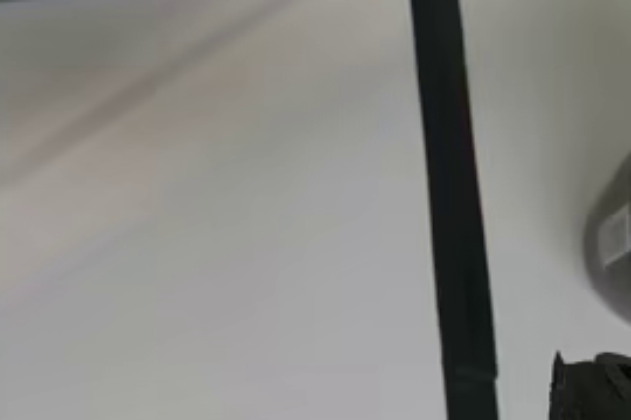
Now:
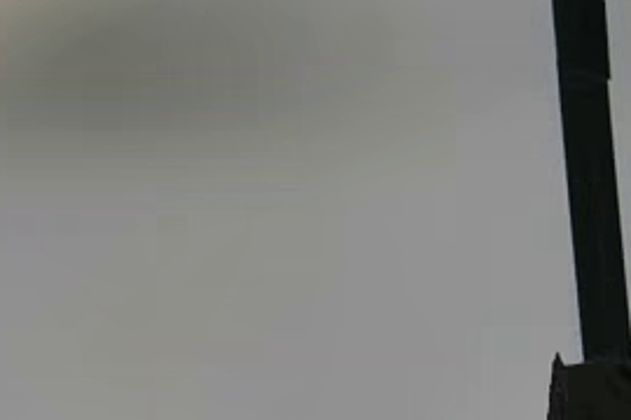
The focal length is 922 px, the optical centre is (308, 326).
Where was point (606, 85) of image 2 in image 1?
[493, 383]
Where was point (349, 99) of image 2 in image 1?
[226, 408]
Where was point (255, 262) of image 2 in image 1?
out of view
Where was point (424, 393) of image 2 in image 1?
out of view
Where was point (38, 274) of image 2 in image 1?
out of view
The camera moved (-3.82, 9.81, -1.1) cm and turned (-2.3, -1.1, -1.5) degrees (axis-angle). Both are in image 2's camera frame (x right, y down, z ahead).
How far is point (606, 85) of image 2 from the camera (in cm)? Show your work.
In image 1: (493, 383)
Lens distortion: small
Without the rotation = (493, 383) rotated by (2.3, 1.1, 1.5) degrees = (510, 351)
Disparity in y = 351 - 85 = 266 px
Pixels from centre = 351 - 326 = 25 px
Depth = (focal length × move down - pixels from centre × move ahead) / disparity = (922 × 9.81 - 25 × (-1.1)) / 266 = (9044.82 - (-27.5)) / 266 = 9072.32 / 266 = 34.1 cm
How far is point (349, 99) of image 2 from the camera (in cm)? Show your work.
In image 1: (226, 408)
Lens distortion: small
Without the rotation = (226, 408) rotated by (2.3, 1.1, 1.5) degrees = (242, 369)
Disparity in y = 369 - 99 = 270 px
Pixels from centre = 369 - 326 = 43 px
Depth = (focal length × move down - pixels from centre × move ahead) / disparity = (922 × 9.81 - 43 × (-1.1)) / 270 = (9044.82 - (-47.3)) / 270 = 9092.12 / 270 = 33.7 cm
